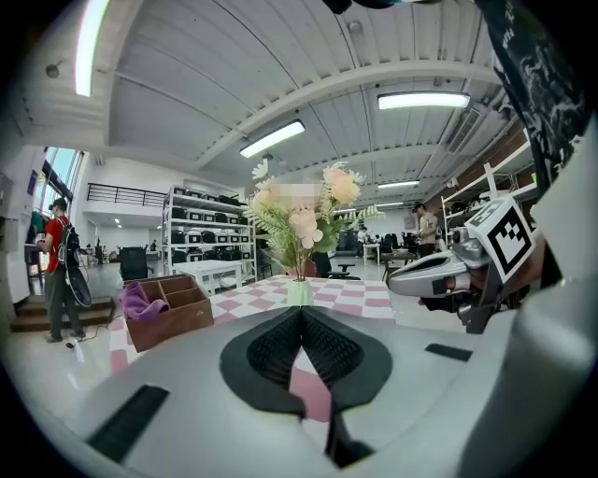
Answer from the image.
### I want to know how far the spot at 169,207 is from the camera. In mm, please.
approximately 1763 mm

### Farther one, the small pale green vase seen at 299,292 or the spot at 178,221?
the spot at 178,221

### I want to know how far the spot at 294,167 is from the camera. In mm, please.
approximately 3360 mm

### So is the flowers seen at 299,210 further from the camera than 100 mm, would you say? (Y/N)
Y

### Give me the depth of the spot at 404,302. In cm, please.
approximately 174.8 cm

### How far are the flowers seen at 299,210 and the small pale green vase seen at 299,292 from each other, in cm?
approximately 15.6 cm

